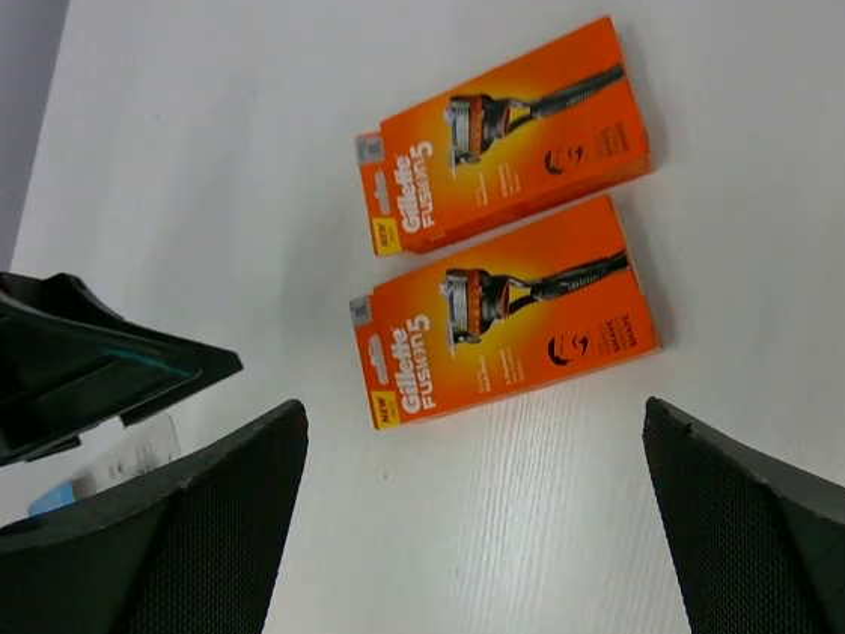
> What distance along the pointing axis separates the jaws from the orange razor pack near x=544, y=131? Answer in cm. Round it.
26
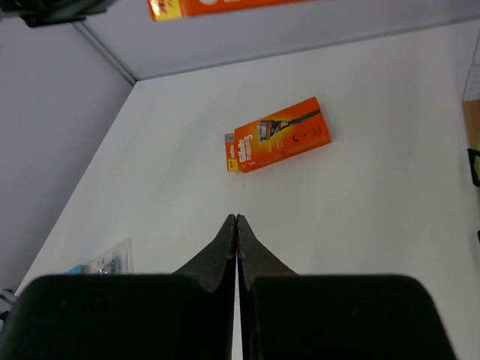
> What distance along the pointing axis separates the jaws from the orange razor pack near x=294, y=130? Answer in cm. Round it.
34
